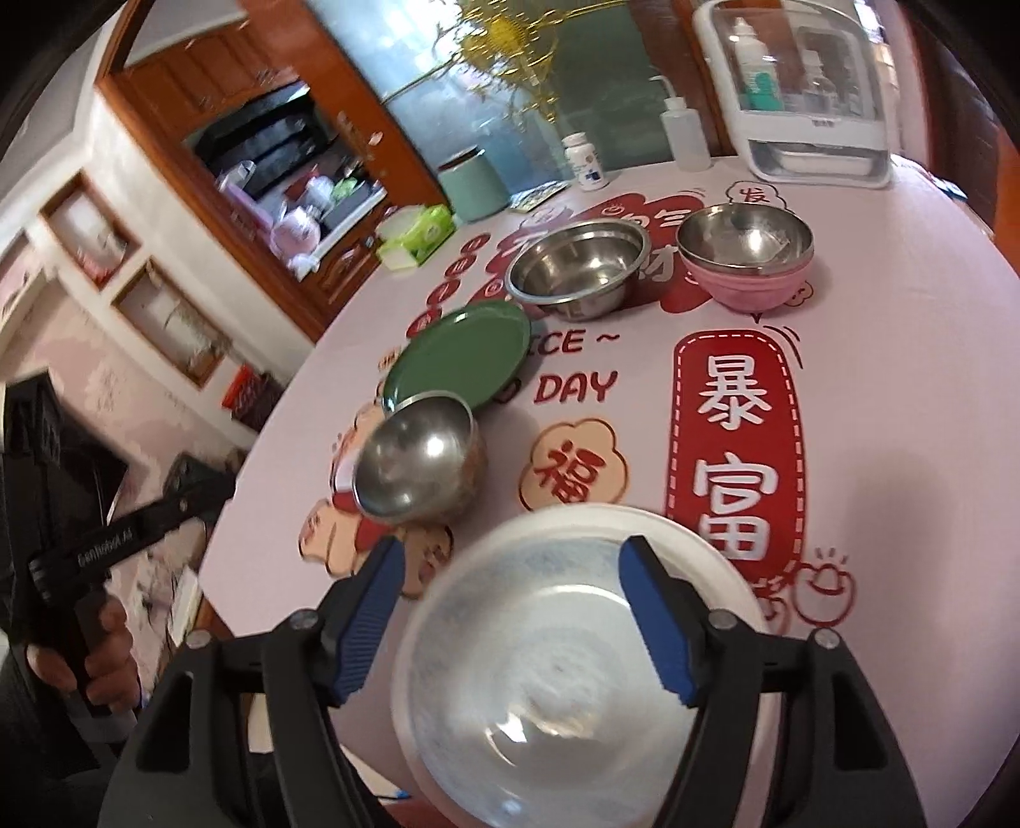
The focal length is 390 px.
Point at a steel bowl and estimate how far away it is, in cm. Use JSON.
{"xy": [419, 470], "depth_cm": 29.5}
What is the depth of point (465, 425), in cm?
27.8
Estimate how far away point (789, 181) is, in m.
0.348
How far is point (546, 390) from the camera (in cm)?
33.2
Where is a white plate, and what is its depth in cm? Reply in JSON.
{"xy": [533, 711], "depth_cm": 19.0}
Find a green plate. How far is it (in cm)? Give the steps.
Location: (472, 351)
Edge pixels: (384, 408), (529, 321)
Size in pixels = √((529 - 384)² + (408 - 321)²) = 169 px
True size ≈ 17.3 cm
Depth = focal length × true size / size in pixels = 390 × 17.3 / 169 = 39.9 cm
